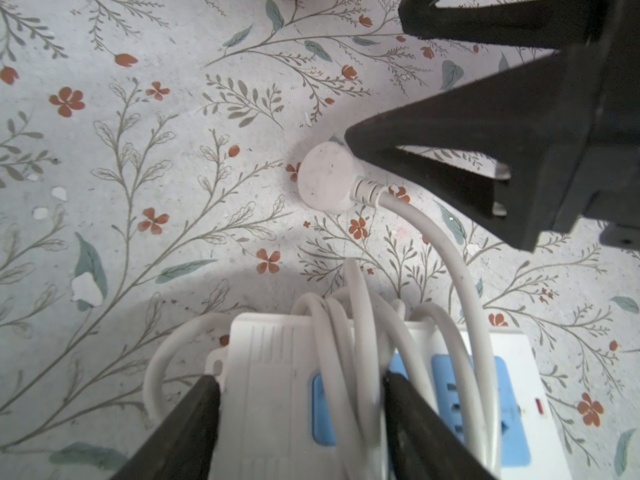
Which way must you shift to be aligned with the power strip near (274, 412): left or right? left
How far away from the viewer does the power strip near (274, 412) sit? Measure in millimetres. 86
